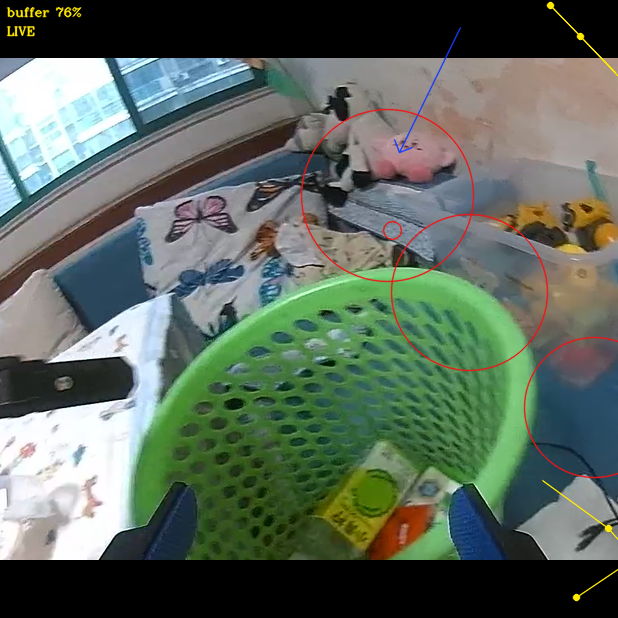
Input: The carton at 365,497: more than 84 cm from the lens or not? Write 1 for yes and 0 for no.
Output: 0
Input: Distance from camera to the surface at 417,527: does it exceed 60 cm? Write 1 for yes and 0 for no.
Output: 0
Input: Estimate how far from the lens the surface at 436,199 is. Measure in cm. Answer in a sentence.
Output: I'd say 79.8 cm.
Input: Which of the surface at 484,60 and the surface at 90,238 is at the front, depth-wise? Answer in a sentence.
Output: The surface at 484,60 is nearer.
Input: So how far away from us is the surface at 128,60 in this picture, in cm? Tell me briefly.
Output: Looks like 176.5 cm.
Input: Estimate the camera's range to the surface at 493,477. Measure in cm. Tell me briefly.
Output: Estimated at 15.8 cm.
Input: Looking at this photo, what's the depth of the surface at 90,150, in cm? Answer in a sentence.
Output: It's 186.9 cm away.
